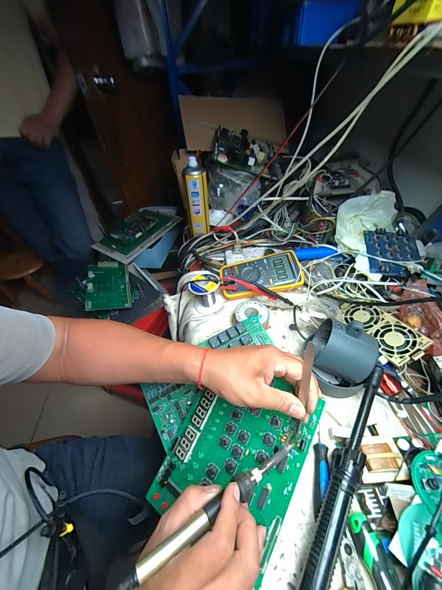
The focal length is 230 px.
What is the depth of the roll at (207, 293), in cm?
50.6
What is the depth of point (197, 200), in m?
0.640
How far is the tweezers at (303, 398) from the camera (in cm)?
26.6
